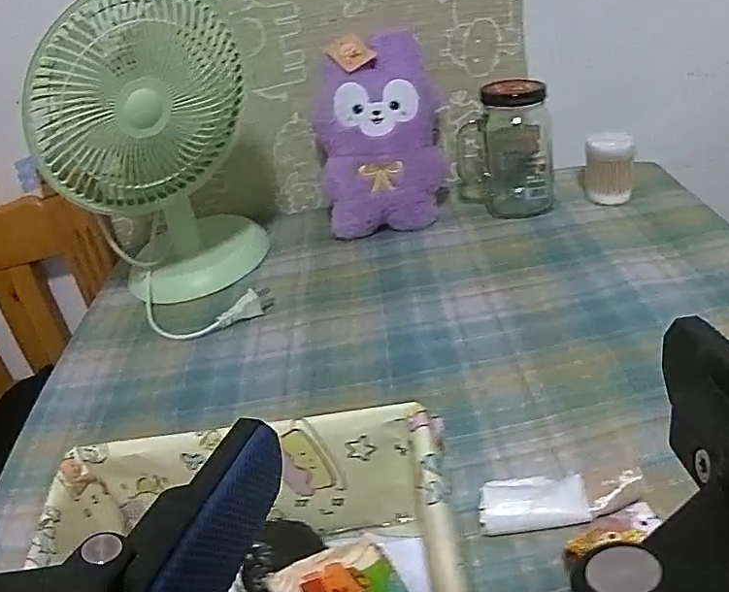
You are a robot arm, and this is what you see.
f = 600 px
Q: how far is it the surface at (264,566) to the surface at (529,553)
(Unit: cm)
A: Roughly 14.1 cm in a straight line.
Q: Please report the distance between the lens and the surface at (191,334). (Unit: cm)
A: Roughly 54.7 cm from the viewpoint.
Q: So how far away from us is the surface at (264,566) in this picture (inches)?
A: 10.7 in or so.
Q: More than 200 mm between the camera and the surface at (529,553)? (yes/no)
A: Yes.
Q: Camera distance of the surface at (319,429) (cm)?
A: The depth is 27.9 cm.
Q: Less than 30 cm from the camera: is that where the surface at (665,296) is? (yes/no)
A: No.
